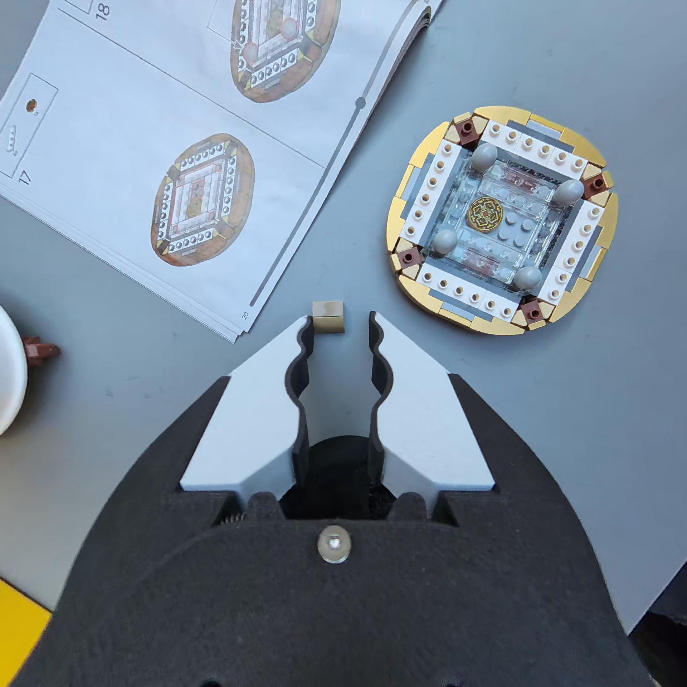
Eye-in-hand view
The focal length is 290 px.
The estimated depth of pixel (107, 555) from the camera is 5.2 centimetres.
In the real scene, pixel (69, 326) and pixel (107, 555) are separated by 16.2 centimetres, point to point.
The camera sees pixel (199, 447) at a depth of 7.1 centimetres.
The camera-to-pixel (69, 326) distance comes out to 16.1 centimetres.
